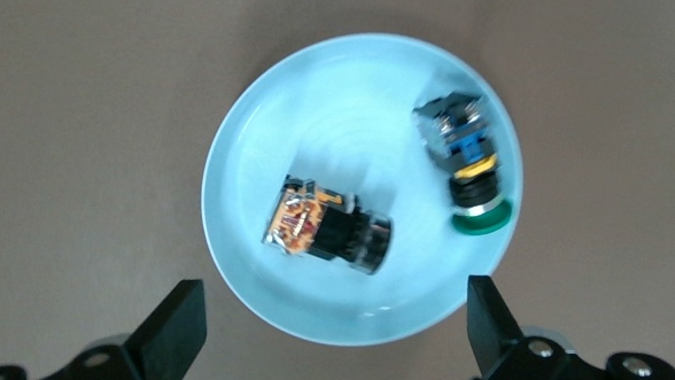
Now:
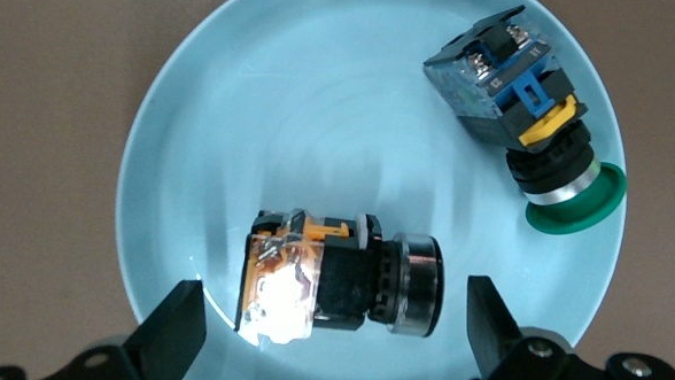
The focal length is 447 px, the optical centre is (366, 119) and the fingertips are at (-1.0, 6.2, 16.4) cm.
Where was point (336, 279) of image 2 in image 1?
[328, 227]
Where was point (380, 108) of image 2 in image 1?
[378, 130]
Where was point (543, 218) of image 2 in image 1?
[460, 223]
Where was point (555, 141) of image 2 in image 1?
[476, 180]
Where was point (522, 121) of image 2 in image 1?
[460, 164]
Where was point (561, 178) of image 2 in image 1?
[475, 202]
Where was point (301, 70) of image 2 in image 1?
[335, 94]
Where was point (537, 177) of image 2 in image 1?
[462, 197]
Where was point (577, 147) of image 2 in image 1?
[489, 186]
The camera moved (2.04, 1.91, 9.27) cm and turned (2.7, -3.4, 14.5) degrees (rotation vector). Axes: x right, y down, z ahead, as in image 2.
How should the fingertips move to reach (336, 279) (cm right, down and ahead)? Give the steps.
Match in image 1: (328, 227)
Lens distortion: small
Corrected for the turn = (328, 227) rotated by (-2.7, 3.4, -14.5) degrees = (385, 252)
Parallax in x = 385 - 336 = 49 px
Pixels from centre = 385 - 366 = 19 px
Depth = (focal length * move right - pixels from centre * move ahead) / parallax = (447 * 2.04 - 19 * 9.27) / 49 = (911.88 - 176.13) / 49 = 735.75 / 49 = 15.0 cm
Right of the camera = (x - centre x) * depth / focal length = (336 - 366) * 15.0 / 447 = -1.0 cm
Down from the camera = (y - centre y) * depth / focal length = (279 - 119) * 15.0 / 447 = 5.4 cm
From the fingertips = (right, down, depth) - fingertips = (-1.0, 5.4, 15.0) - (-1.0, 6.2, 16.4) = (0.0, -0.8, -1.4) cm
Between the fingers? yes
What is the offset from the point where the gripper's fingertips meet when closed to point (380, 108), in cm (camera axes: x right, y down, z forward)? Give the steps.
Match in image 1: (378, 130)
Lens distortion: small
Corrected for the turn = (378, 130) rotated by (-2.7, 3.4, -14.5) degrees = (409, 144)
Parallax in y = 144 - 108 = 36 px
Pixels from centre = 144 - 119 = 25 px
Depth = (focal length * move down - pixels from centre * move ahead) / parallax = (447 * 1.91 - 25 * 9.27) / 36 = (853.77 - 231.75) / 36 = 622.02 / 36 = 17.3 cm
Right of the camera = (x - centre x) * depth / focal length = (380 - 366) * 17.3 / 447 = 0.5 cm
Down from the camera = (y - centre y) * depth / focal length = (108 - 119) * 17.3 / 447 = -0.4 cm
From the fingertips = (right, down, depth) - fingertips = (0.5, -0.4, 17.3) - (-1.0, 6.2, 16.4) = (1.5, -6.6, 0.9) cm
Between the fingers? no
